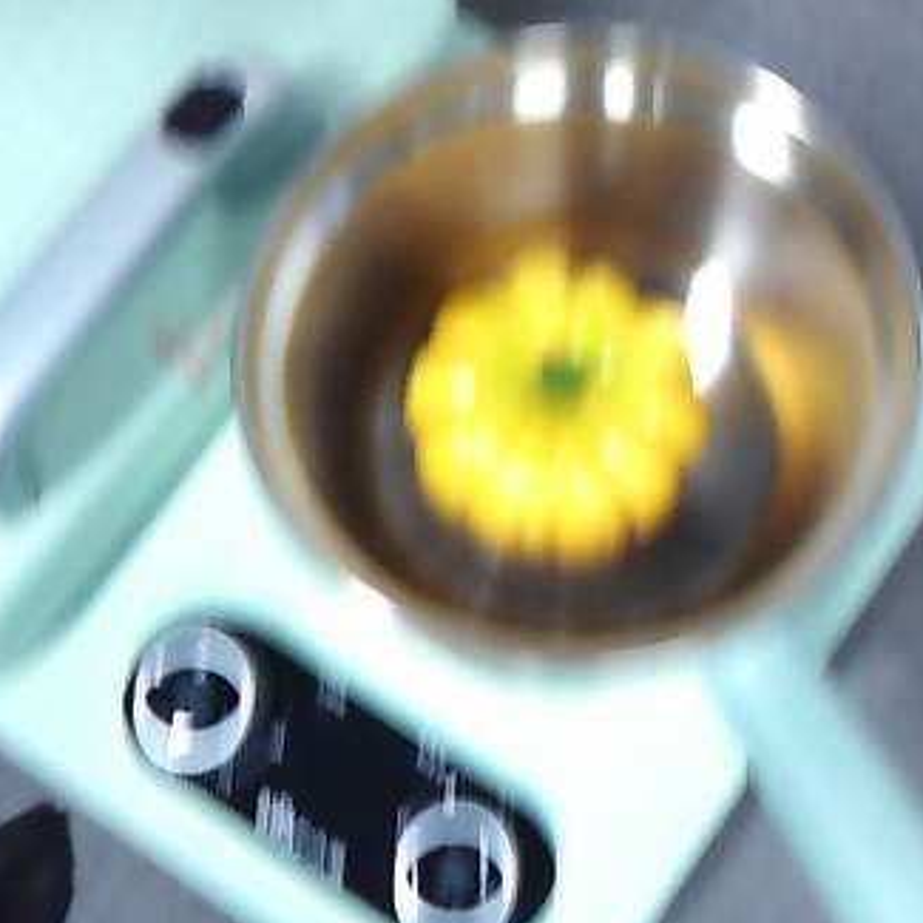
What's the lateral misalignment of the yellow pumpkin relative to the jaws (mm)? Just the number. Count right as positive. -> 3
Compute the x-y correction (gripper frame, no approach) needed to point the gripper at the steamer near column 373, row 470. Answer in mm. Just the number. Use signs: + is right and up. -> [-42, -26]
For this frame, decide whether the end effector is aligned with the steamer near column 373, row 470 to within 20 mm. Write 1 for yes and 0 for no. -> 0
